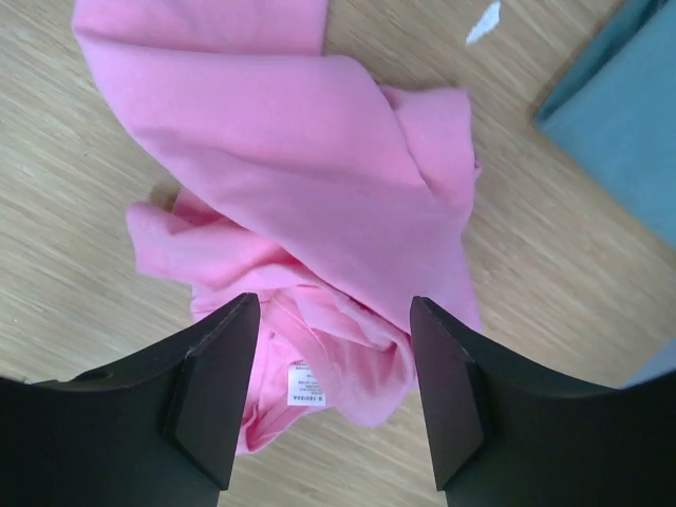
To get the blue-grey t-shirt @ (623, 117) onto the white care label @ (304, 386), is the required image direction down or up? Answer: down
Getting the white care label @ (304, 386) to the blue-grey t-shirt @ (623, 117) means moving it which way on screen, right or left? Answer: right
